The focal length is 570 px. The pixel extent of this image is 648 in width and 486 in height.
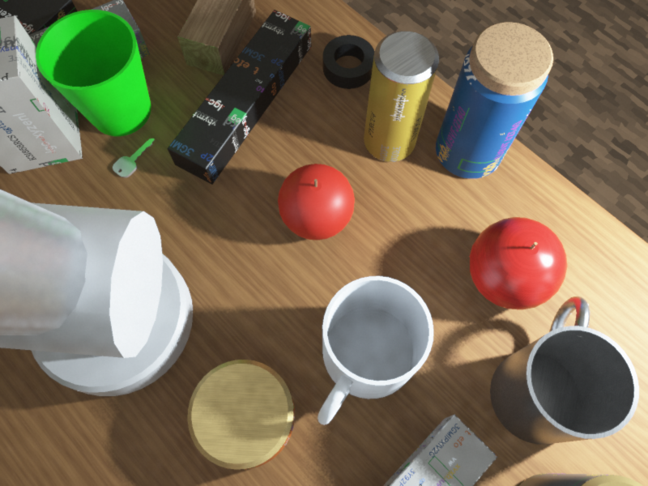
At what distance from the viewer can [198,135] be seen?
1.810 ft

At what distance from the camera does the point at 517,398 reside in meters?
0.429

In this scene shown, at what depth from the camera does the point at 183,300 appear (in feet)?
1.615

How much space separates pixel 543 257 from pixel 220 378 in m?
0.280

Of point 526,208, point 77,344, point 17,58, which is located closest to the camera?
point 77,344

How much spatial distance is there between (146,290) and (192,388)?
0.399 feet

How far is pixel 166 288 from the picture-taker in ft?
1.620

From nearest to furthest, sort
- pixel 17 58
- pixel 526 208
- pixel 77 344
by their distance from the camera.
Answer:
pixel 77 344 < pixel 17 58 < pixel 526 208

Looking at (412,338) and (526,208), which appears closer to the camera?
(412,338)

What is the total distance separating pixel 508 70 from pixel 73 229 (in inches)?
13.04

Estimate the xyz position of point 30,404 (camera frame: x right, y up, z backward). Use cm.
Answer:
(-25.2, -13.9, -49.2)

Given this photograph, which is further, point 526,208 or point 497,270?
point 526,208

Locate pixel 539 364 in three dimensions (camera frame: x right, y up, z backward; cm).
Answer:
(18.9, -10.6, -50.2)

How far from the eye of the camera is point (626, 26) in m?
1.679

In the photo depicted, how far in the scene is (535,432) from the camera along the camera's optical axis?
0.436 meters

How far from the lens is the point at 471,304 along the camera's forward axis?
52.5 cm

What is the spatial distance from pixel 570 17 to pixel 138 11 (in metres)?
1.459

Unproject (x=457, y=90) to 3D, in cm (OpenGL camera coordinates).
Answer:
(11.3, 13.0, -48.6)

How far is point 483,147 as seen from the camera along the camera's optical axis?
512 mm

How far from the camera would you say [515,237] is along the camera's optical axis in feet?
1.546

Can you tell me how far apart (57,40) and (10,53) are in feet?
0.235

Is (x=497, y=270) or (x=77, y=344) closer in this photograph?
(x=77, y=344)

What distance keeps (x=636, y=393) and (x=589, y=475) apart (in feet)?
0.227
